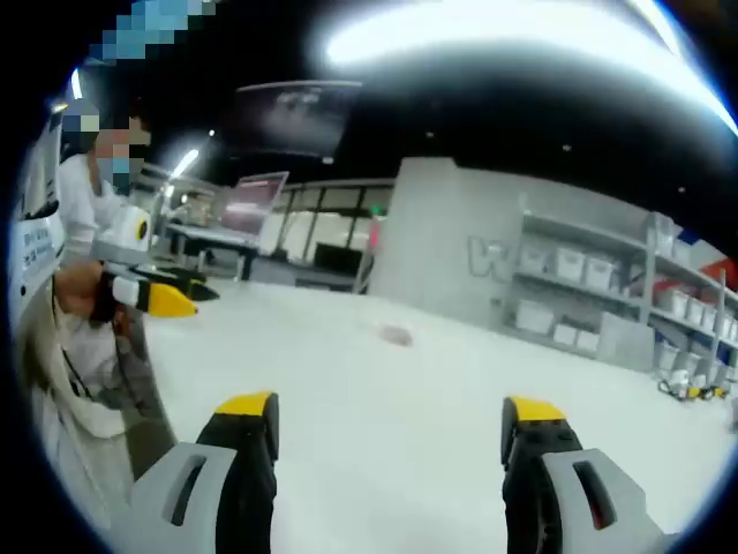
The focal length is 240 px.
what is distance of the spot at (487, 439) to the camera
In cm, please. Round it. roughly 20 cm
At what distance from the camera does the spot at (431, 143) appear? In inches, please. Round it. roughly 115 in
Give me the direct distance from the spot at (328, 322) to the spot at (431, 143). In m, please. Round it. roughly 3.25 m
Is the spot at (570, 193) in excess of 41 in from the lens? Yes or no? yes
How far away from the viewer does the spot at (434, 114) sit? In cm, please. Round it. roughly 238 cm
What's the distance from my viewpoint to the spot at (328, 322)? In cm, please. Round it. roughly 54 cm
